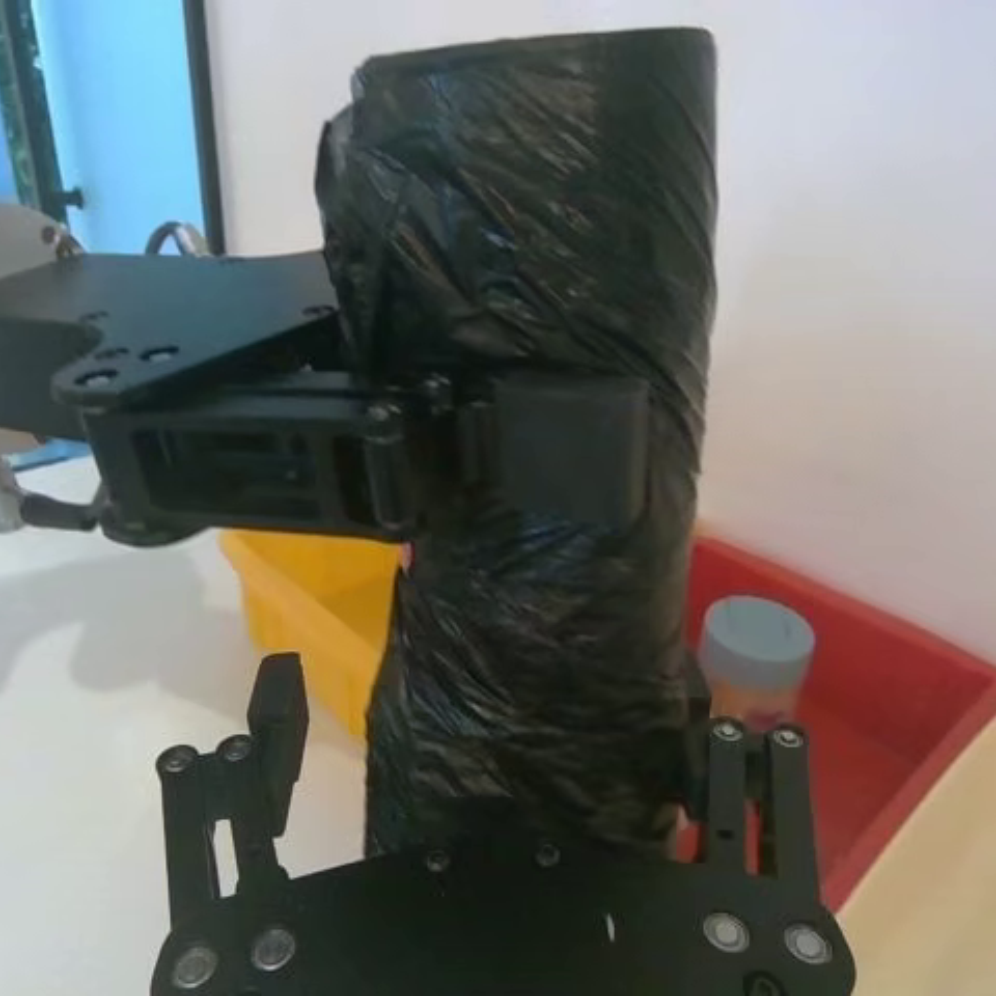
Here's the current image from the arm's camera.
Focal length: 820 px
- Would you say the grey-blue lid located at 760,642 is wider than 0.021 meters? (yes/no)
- Yes.
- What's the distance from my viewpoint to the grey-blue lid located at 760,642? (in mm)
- 366 millimeters.
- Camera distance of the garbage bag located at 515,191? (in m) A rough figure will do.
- 0.10 meters.
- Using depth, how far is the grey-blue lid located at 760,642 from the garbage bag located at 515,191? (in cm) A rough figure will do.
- 31 centimeters.
